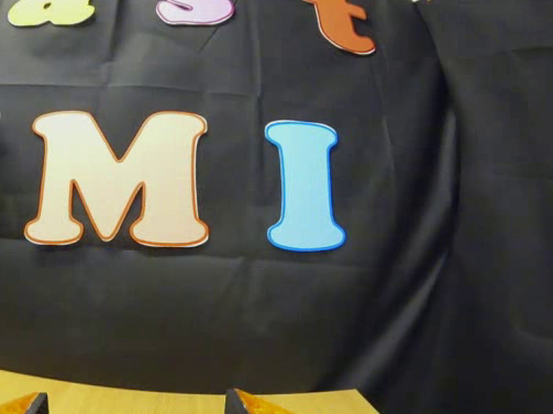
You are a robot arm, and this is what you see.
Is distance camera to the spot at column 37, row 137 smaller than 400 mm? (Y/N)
N.
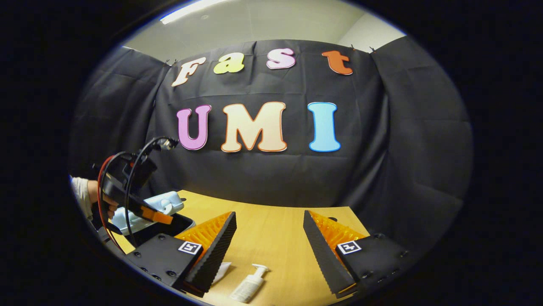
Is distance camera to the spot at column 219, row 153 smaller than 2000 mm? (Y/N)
Y.
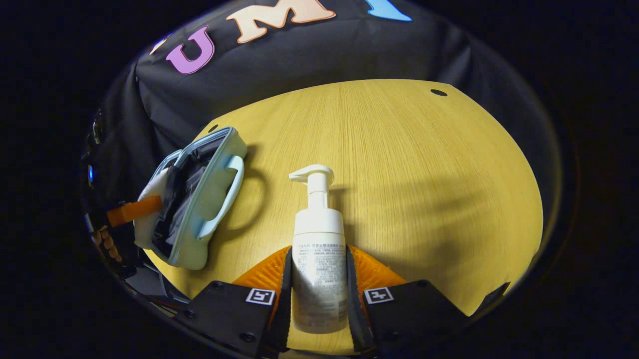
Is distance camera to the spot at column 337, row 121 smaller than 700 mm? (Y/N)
Y.
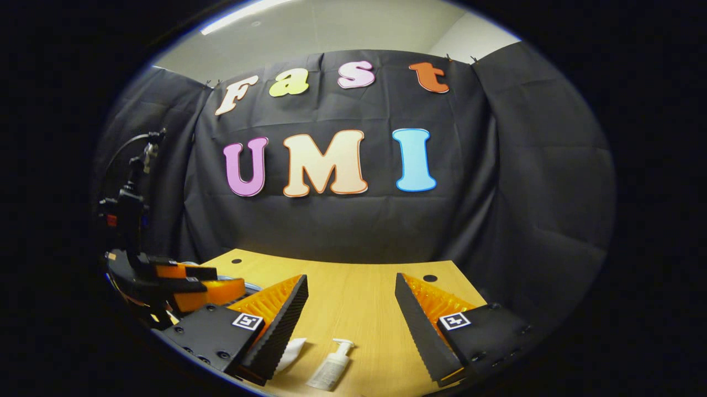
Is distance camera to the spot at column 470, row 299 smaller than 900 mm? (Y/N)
Y.
